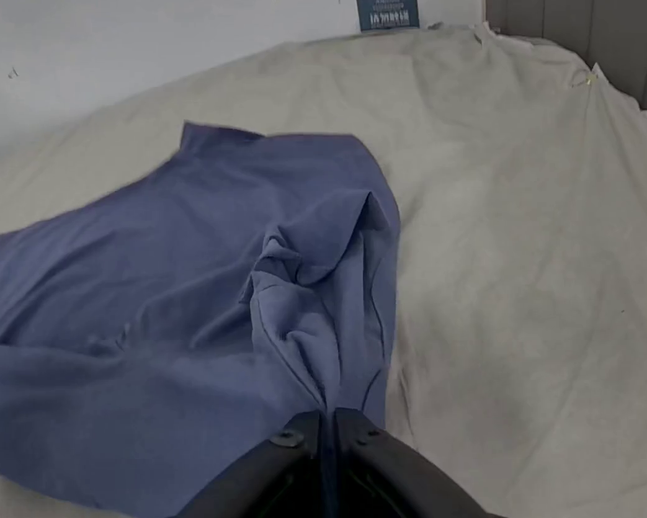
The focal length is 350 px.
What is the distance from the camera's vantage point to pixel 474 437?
6.87 inches

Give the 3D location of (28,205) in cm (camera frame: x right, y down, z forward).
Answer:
(-53.6, -9.7, 49.2)

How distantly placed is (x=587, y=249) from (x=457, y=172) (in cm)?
14.2

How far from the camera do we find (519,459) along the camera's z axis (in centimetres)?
15.9

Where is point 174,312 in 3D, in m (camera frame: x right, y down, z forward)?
(-0.113, 0.040, 0.250)

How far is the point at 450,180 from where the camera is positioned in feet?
1.03

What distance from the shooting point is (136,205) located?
1.216 ft

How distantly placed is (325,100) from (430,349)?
16.08 inches

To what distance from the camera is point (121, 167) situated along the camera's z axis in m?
0.49

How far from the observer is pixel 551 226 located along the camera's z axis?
0.26 m

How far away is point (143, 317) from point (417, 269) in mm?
215

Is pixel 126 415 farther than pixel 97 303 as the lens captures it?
No

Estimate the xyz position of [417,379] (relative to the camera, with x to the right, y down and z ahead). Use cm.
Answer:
(5.8, 7.5, 20.6)

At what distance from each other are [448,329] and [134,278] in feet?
0.88

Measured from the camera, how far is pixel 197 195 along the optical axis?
354mm

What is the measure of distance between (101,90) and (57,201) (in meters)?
0.73

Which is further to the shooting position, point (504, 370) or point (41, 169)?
point (41, 169)

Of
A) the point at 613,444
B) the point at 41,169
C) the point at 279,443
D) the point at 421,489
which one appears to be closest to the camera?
the point at 421,489

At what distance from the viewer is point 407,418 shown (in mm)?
191

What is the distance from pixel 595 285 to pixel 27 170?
1057 mm

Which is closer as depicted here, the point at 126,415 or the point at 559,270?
the point at 126,415

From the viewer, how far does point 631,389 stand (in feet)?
0.53

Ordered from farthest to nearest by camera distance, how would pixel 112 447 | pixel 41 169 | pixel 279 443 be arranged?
pixel 41 169, pixel 112 447, pixel 279 443
